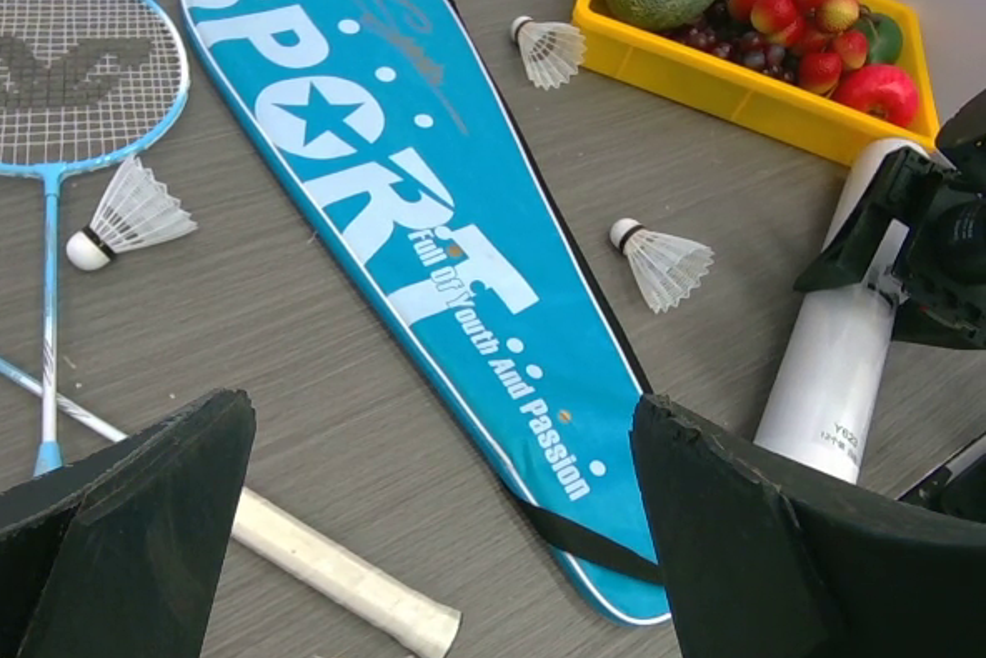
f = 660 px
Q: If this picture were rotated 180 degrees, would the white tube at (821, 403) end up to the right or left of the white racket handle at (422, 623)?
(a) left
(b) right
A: (a) left
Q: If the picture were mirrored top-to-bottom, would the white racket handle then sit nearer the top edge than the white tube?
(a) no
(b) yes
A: (b) yes
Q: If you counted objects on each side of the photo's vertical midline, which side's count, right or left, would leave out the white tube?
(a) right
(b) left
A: (b) left
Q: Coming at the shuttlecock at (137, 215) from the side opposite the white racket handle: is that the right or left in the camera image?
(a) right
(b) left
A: (b) left
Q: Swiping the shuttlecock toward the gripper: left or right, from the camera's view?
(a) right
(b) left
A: (a) right
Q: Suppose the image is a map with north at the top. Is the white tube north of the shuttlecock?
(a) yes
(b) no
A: (b) no
